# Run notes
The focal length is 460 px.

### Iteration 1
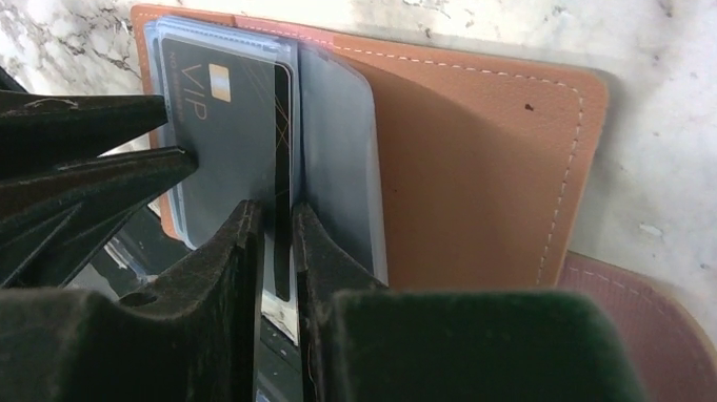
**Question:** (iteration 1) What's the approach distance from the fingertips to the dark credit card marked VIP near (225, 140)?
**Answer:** approximately 2.0 centimeters


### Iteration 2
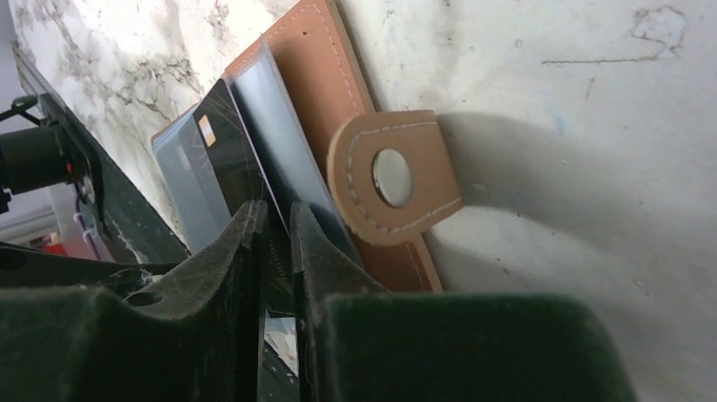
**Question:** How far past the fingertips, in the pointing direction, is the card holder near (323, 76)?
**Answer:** approximately 1.3 centimeters


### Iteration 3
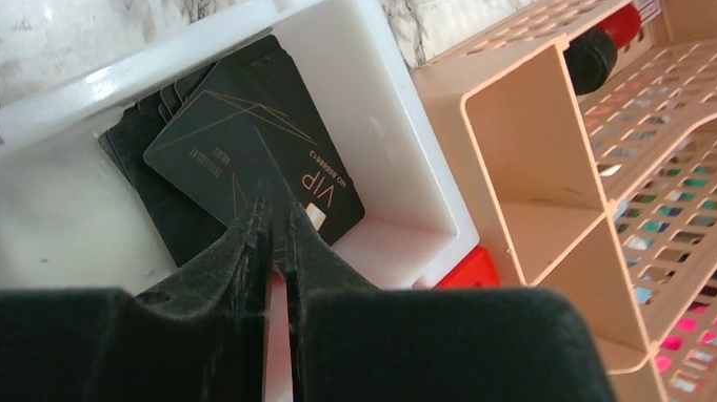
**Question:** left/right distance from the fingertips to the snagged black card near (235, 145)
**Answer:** left: 1.9 centimeters

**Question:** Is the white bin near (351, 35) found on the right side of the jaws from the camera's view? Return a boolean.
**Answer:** true


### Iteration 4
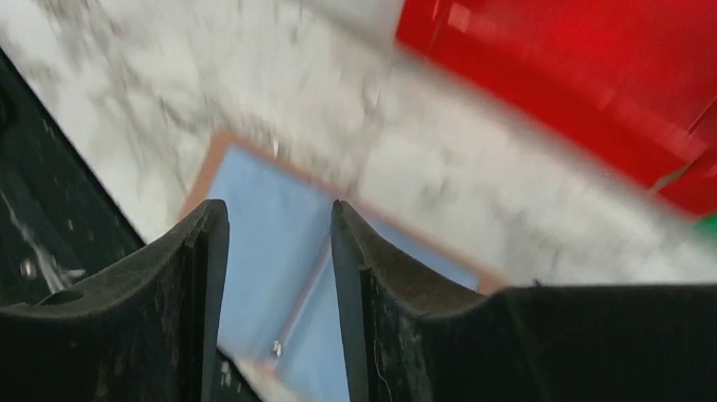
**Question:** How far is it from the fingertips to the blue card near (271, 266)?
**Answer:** approximately 9.7 centimeters

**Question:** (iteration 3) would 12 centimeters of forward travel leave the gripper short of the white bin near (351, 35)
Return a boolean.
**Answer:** false

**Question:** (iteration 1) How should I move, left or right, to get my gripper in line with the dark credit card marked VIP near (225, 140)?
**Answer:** left

